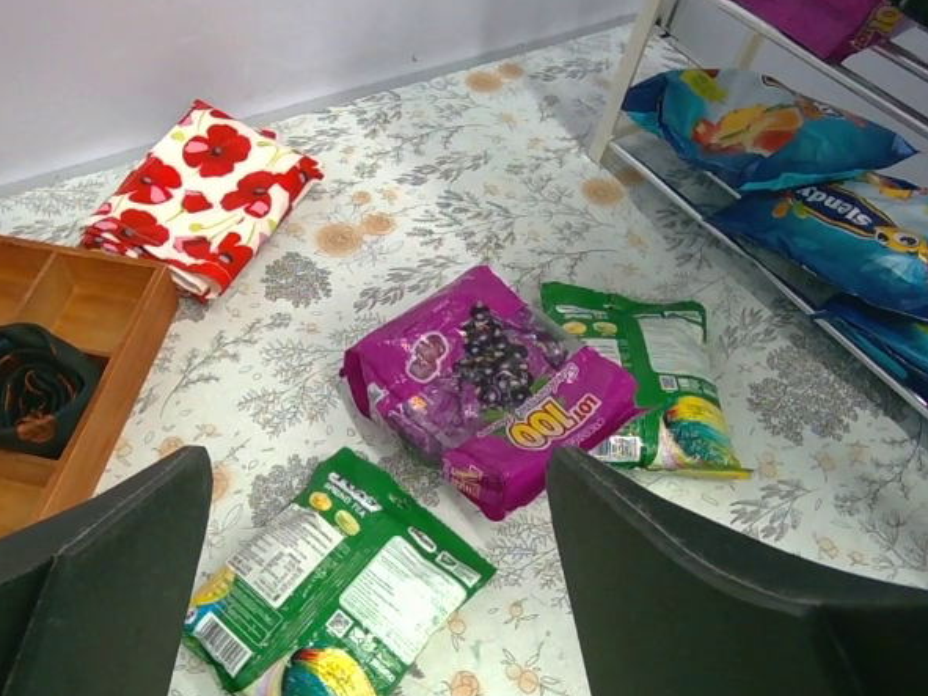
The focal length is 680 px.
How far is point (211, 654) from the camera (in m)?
0.382
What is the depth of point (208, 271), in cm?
51.7
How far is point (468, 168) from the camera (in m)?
0.664
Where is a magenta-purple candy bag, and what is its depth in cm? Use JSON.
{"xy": [470, 376], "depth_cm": 45.8}
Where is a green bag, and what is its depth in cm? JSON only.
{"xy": [317, 615], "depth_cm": 39.1}
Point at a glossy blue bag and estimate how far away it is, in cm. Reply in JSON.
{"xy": [748, 131], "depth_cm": 56.1}
